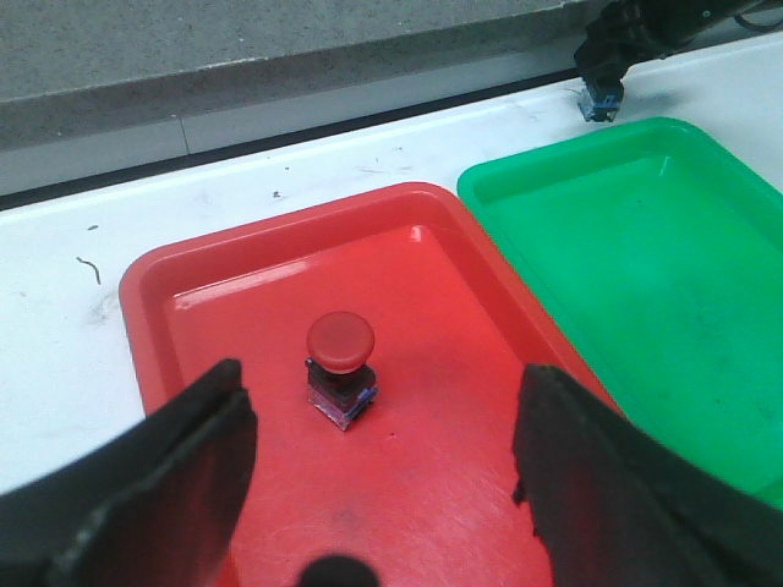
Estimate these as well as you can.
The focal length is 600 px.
Before I do anything, I need to know how wide the red cap seen at (340, 339) is. [inches] Digits only. 1.5
How far away does the red tray seen at (404, 492) sit from the point where this was shot? [inches] Digits only. 14.0
Give me the depth of the green tray seen at (642, 235). [inches] Digits only. 20.2
The red cap seen at (340, 339) is how far from the camera? [inches] Digits only. 13.1
